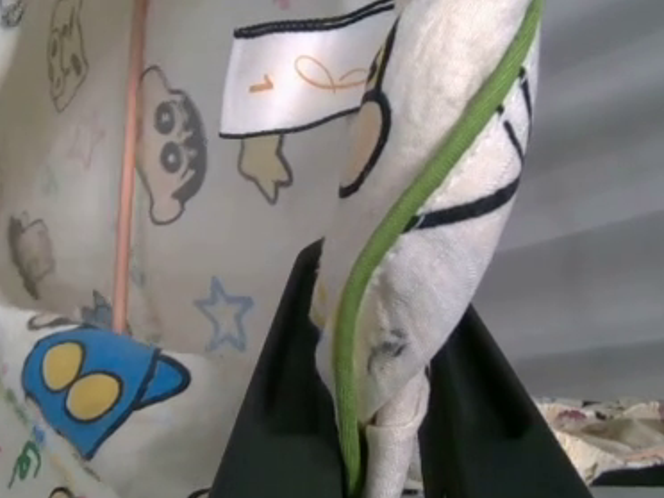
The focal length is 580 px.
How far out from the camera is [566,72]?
109.2cm

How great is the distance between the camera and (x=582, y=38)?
3.528 feet

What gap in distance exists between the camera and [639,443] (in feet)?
1.694

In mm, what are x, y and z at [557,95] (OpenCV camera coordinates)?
(417, -284, 1100)

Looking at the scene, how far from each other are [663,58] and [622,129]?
126 millimetres

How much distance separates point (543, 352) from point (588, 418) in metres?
0.597

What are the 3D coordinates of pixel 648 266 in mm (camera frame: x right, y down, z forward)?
(539, 31, 1001)

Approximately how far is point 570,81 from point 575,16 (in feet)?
0.376

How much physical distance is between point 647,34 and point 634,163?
0.214m

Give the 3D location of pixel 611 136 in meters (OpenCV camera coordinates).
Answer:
(0.490, -0.197, 1.042)

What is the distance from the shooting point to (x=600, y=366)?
1046mm

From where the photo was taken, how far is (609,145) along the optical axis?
3.425 ft

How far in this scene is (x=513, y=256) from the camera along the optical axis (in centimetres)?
114.2

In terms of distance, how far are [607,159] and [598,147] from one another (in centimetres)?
2.8

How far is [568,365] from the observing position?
1078mm

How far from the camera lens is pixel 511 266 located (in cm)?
114.7

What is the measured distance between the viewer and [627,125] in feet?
3.372
